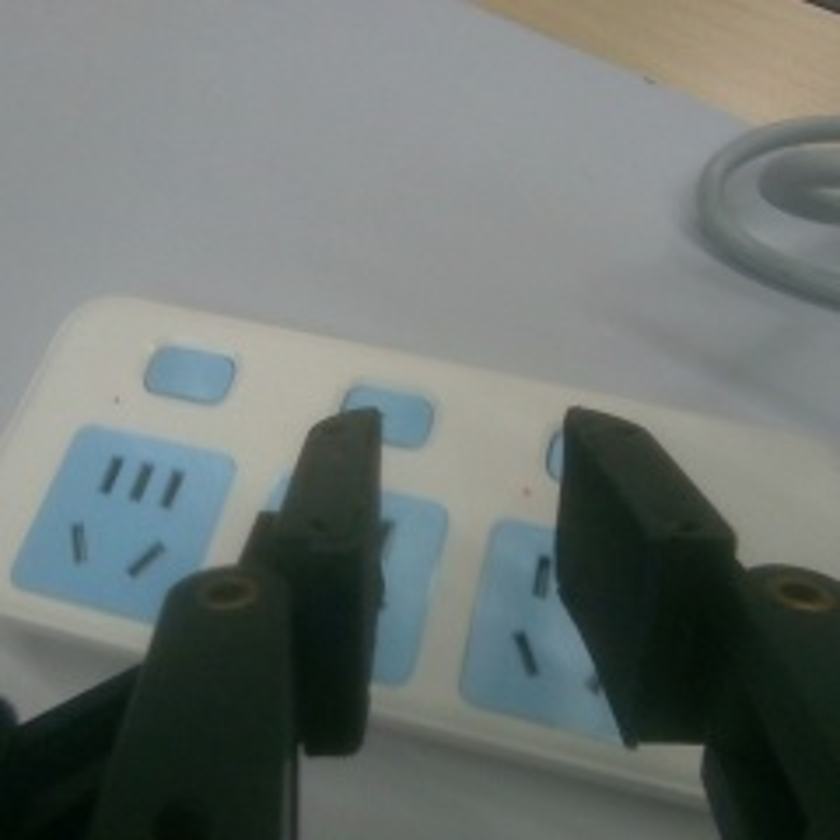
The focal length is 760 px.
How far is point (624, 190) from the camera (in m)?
0.217
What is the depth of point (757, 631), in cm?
6.4
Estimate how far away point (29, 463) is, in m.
0.149
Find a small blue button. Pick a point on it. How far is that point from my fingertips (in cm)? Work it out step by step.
Where the fingertips would meet: at (464, 464), depth ≈ 11.2 cm
Small blue button: at (190, 376), depth ≈ 15.8 cm
Forward = object depth - fingertip depth = 15.8 - 11.2 = 4.6 cm
Right of the fingertips ≈ -5.3 cm
Down from the fingertips ≈ -1.6 cm
Distance = sqrt(forward^2 + right^2 + down^2) = sqrt(4.6^2 + (-5.3)^2 + (-1.6)^2) = 7.2 cm
